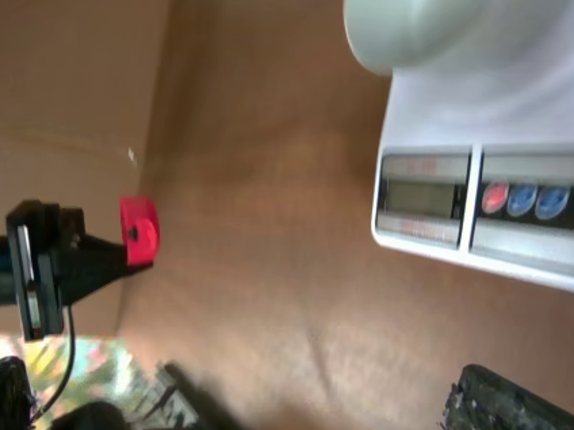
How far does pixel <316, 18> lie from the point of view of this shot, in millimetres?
447 millimetres.
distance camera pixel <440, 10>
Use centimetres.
26.3 centimetres.
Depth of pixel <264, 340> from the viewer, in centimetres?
43.5 centimetres.
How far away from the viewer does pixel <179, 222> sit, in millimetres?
690 millimetres.
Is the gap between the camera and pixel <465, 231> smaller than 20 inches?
Yes.
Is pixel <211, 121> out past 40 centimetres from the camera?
Yes.
